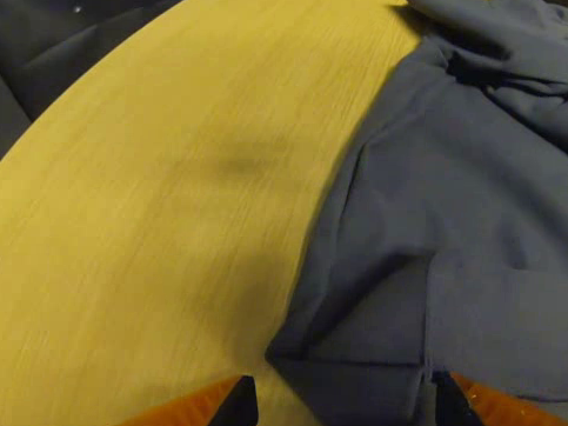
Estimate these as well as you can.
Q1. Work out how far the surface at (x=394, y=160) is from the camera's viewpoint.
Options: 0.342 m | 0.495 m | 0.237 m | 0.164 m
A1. 0.237 m

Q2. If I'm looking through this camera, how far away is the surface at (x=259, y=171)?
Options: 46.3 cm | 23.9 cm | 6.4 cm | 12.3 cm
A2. 23.9 cm

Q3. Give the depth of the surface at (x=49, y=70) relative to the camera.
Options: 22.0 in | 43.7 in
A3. 22.0 in

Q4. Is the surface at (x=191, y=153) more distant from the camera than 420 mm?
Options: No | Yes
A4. No

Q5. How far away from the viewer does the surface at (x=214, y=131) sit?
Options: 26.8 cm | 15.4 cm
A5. 26.8 cm

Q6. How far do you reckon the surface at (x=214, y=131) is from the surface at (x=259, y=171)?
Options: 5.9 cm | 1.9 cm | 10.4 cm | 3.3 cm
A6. 5.9 cm

